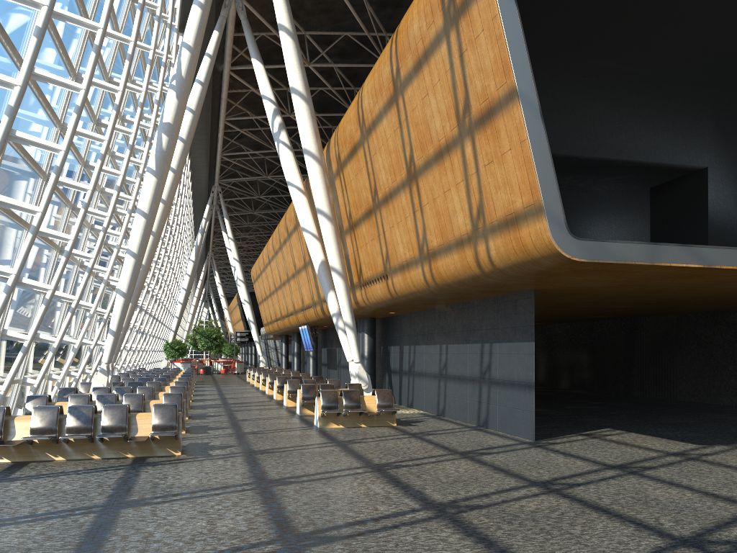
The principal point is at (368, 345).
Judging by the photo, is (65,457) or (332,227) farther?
(332,227)

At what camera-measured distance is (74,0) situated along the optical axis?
12219 mm

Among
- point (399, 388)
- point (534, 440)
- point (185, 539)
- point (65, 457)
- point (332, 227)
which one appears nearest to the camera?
point (185, 539)

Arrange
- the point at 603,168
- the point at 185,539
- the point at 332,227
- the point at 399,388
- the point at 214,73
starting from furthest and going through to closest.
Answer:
the point at 214,73, the point at 399,388, the point at 332,227, the point at 603,168, the point at 185,539

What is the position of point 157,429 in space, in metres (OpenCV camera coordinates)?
(-3.61, 1.44, 10.87)

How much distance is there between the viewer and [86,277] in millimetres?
15790

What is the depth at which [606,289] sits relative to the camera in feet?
41.2

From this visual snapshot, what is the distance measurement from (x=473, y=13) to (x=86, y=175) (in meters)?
11.6

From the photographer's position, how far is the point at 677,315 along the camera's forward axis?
76.9 feet

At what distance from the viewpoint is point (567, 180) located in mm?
17799

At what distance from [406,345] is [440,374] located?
10.4 feet

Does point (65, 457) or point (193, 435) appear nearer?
point (65, 457)

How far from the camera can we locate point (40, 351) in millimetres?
16783

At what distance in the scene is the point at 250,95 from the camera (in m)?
37.6

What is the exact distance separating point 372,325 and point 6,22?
50.1 ft

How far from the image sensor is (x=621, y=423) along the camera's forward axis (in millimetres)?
15775

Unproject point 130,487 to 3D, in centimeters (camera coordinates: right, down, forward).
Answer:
(-311, 186, 830)

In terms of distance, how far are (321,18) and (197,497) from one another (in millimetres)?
27770

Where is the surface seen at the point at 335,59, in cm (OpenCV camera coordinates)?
(-176, -1537, 3412)

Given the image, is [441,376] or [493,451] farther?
[441,376]

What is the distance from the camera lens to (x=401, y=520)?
668 centimetres

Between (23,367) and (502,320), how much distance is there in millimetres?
11495

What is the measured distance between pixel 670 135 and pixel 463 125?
28.8 ft
